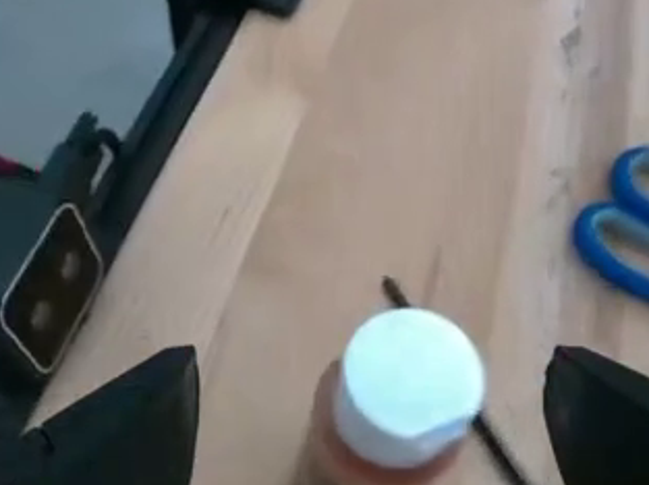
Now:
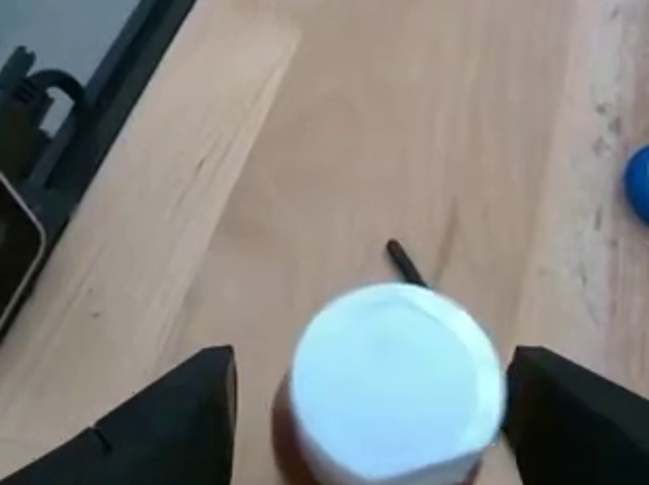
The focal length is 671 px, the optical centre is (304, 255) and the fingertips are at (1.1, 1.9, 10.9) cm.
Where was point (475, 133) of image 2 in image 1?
[453, 190]
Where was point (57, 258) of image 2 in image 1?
[107, 288]
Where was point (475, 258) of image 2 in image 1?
[455, 293]
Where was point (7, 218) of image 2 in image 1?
[80, 255]
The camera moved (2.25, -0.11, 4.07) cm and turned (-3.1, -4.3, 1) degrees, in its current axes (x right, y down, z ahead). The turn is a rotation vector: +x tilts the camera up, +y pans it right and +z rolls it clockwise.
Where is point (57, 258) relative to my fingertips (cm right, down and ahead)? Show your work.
Match in image 1: (107, 288)
Lens distortion: small
Corrected for the turn = (107, 288) rotated by (3.1, 4.3, -1) degrees = (161, 254)
Shift in x = 161 − 57 = 104 px
Pixels from centre = 161 − 304 = -143 px
Depth = (focal length × move right − pixels from centre × move ahead) ÷ shift = (671 × 2.25 − (-143) × 4.07) ÷ 104 = (1509.75 − (-582.01)) ÷ 104 = 2091.76 ÷ 104 = 20.1 cm
Right of the camera = (x − centre x) × depth ÷ focal length = (57 − 304) × 20.1 ÷ 671 = -7.4 cm
Down from the camera = (y − centre y) × depth ÷ focal length = (258 − 255) × 20.1 ÷ 671 = 0.1 cm
From the fingertips = (right, down, depth) − fingertips = (-7.4, 0.1, 20.1) − (1.1, 1.9, 10.9) = (-8.5, -1.8, 9.2) cm
Between the fingers? no
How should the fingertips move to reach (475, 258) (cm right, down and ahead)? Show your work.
Match in image 1: (455, 293)
Lens distortion: small
Corrected for the turn = (455, 293) rotated by (3.1, 4.3, -1) degrees = (509, 254)
Shift in x = 509 − 475 = 34 px
Pixels from centre = 509 − 304 = 205 px
Depth = (focal length × move right − pixels from centre × move ahead) ÷ shift = (671 × 2.25 − 205 × 4.07) ÷ 34 = (1509.75 − 834.35) ÷ 34 = 675.4 ÷ 34 = 19.9 cm
Right of the camera = (x − centre x) × depth ÷ focal length = (475 − 304) × 19.9 ÷ 671 = 5.1 cm
Down from the camera = (y − centre y) × depth ÷ focal length = (258 − 255) × 19.9 ÷ 671 = 0.1 cm
From the fingertips = (right, down, depth) − fingertips = (5.1, 0.1, 19.9) − (1.1, 1.9, 10.9) = (4.0, -1.8, 9.0) cm
Between the fingers? no
